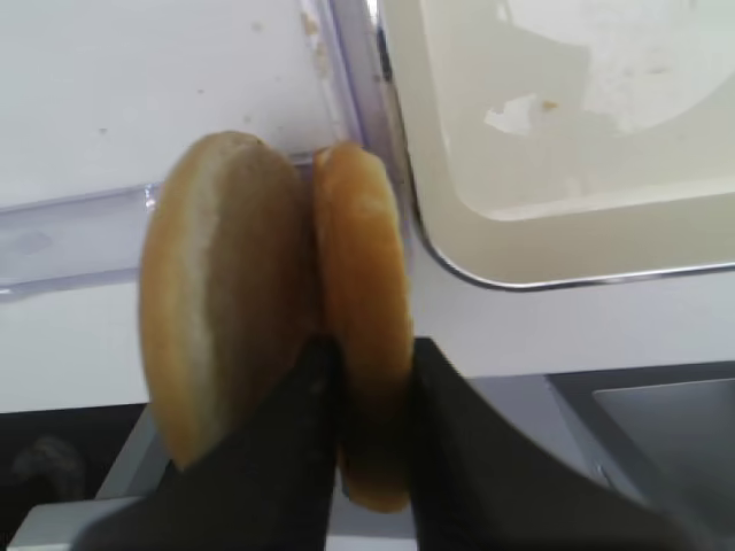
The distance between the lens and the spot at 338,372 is 10.7 centimeters.
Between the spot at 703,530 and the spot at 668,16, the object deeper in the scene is the spot at 703,530.
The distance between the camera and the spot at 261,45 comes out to 15.9 centimeters.
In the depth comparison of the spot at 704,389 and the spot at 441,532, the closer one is the spot at 441,532.
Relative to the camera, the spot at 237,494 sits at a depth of 6.3 centimeters.
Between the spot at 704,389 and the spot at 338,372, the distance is 39.9 centimeters.
